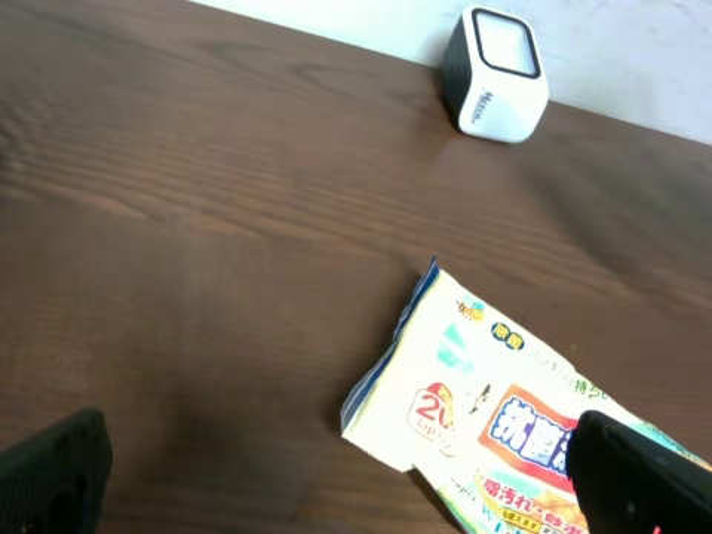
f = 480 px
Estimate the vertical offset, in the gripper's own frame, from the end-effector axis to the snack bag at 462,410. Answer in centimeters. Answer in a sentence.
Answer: In gripper coordinates, the vertical correction needed to align with the snack bag at 462,410 is 8.9 centimeters down.
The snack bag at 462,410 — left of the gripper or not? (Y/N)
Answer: N
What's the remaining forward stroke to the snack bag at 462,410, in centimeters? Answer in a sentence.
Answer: The approach depth from the fingertips to the snack bag at 462,410 is about 10.5 centimeters.
